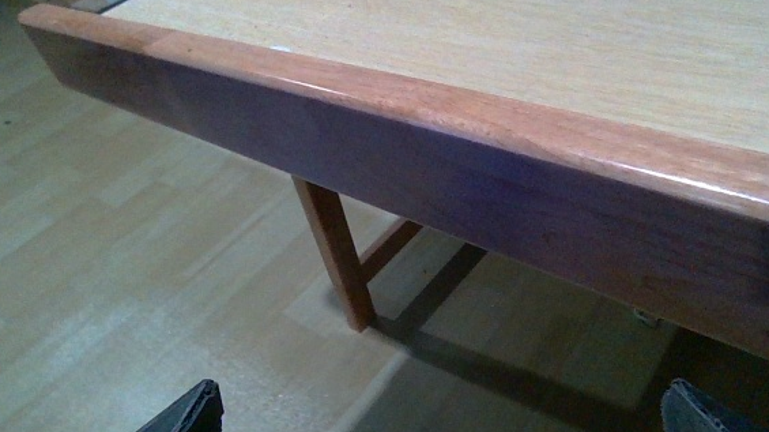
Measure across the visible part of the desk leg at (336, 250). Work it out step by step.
Actual span ≈ 5.5 cm
Edge pixels: (321, 256), (353, 244)
Span in the image = √((353 - 321)² + (256 - 244)²) = 34 px
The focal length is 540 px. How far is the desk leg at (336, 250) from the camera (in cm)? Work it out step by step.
Depth = focal length × actual span / span in the image = 540 × 5.5 / 34 = 87.4 cm
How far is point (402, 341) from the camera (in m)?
0.986
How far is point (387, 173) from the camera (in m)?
0.187
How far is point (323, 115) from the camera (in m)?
0.187
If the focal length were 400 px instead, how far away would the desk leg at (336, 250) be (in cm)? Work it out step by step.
Depth = focal length × actual span / span in the image = 400 × 5.5 / 34 = 64.7 cm
